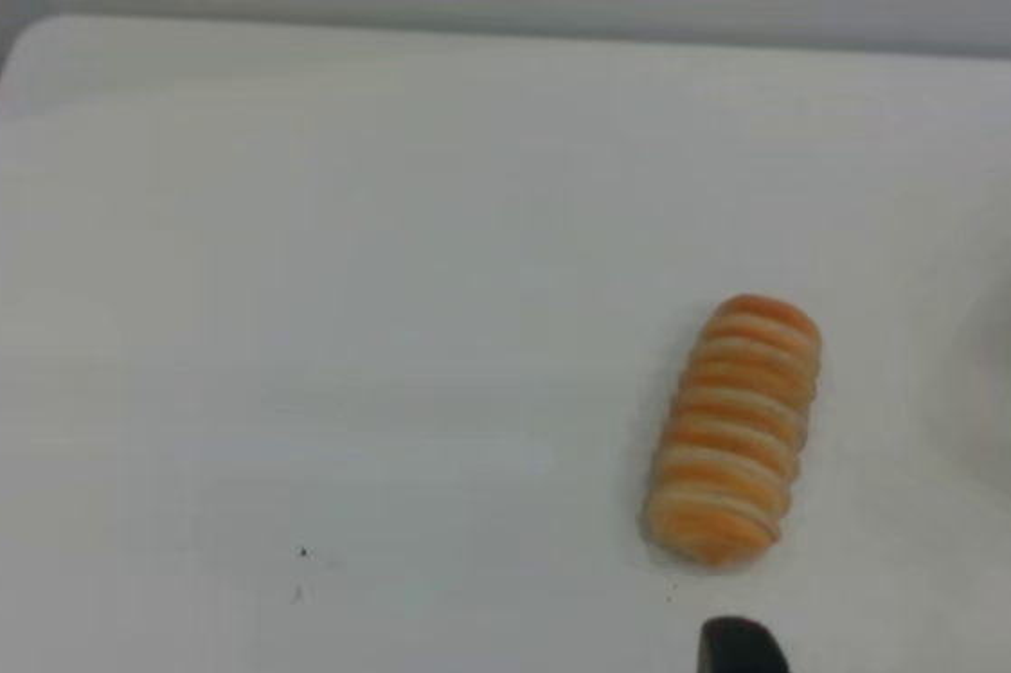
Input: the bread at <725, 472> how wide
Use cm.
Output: 6.2 centimetres
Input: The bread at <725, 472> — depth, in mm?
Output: 494 millimetres
